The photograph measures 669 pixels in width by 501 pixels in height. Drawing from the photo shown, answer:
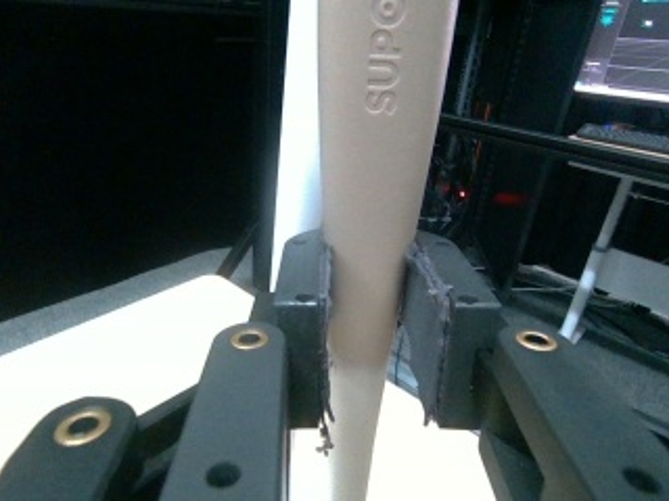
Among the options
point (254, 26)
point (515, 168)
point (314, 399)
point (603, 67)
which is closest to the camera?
point (314, 399)

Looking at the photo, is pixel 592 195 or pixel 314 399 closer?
pixel 314 399

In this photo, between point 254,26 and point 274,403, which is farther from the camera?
point 254,26

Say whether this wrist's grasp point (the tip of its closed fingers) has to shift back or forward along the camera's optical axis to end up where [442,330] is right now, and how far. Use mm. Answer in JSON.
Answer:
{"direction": "back", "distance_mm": 37}

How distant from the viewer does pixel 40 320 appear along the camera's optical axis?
4.331ft

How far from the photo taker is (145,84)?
3.858 ft

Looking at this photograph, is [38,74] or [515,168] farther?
[515,168]

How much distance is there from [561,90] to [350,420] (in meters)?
1.39

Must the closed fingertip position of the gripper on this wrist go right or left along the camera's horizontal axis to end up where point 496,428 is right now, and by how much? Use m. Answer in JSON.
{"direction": "right", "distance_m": 0.021}

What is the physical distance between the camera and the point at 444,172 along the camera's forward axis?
5.970ft

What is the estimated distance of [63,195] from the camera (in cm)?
115.4

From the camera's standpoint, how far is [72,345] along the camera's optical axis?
0.53 metres

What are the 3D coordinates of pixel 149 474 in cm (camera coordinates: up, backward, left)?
(-3.0, -6.0, 2.5)

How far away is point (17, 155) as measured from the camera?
3.427ft

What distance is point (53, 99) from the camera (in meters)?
1.05

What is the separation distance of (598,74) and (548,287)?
2.727 feet

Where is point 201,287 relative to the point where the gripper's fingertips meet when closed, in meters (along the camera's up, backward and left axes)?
(-0.047, -0.552, 0.201)

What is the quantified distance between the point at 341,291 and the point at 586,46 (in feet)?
4.52

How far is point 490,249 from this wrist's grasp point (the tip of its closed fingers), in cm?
183.2

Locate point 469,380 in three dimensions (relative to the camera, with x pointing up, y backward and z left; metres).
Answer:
(-0.022, -0.078, -0.023)

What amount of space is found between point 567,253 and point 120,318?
5.561 feet

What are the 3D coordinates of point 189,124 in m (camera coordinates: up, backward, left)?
(0.368, -1.306, 0.422)

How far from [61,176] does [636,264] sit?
5.189 ft

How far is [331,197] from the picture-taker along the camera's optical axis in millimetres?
87

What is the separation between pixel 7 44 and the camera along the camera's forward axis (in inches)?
37.45

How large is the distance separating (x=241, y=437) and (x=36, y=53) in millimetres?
1237

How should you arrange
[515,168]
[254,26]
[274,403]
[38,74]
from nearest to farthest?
1. [274,403]
2. [38,74]
3. [254,26]
4. [515,168]
